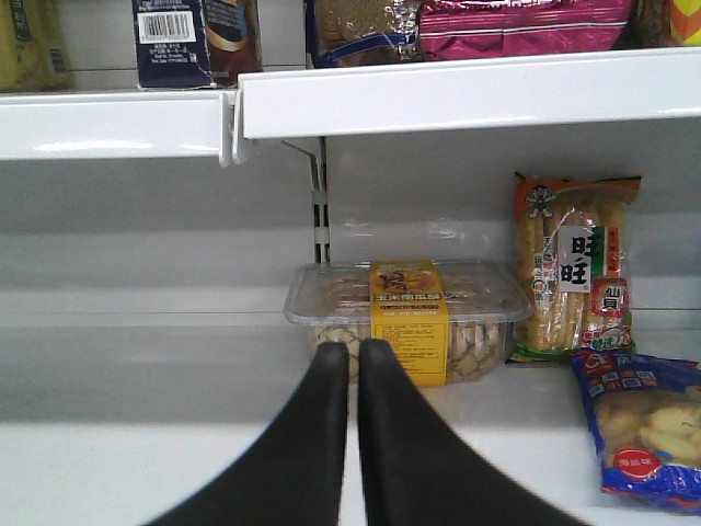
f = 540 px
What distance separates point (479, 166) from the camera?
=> around 61.9 centimeters
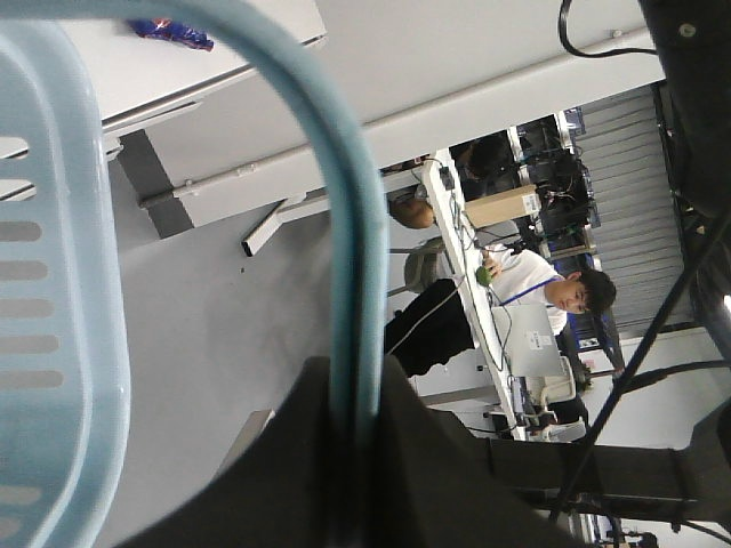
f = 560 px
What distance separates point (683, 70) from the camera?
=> around 24.2 centimeters
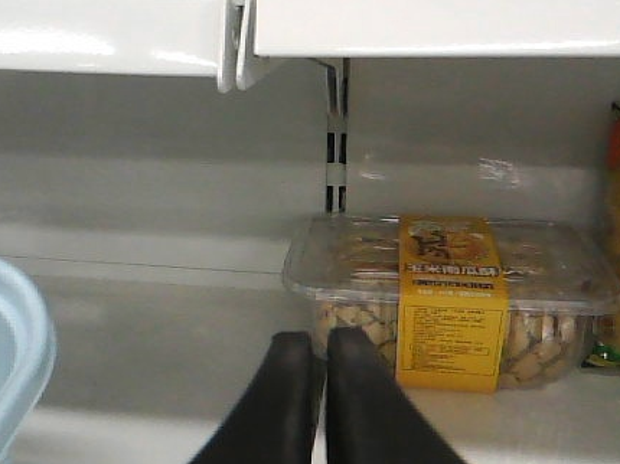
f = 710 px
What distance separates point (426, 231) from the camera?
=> around 58.0 centimeters
